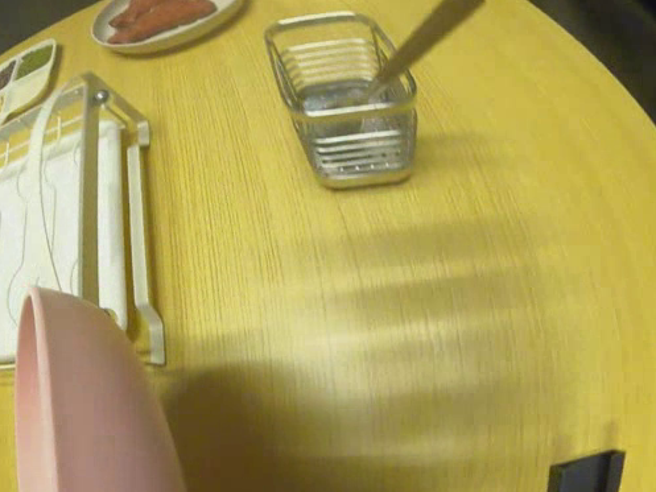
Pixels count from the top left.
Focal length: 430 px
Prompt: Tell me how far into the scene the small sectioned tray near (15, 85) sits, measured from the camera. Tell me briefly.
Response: Close to 17.1 inches.

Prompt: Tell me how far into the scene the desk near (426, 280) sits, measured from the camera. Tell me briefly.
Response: Close to 10.7 inches.

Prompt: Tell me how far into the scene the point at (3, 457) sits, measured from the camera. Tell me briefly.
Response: Close to 9.9 inches.

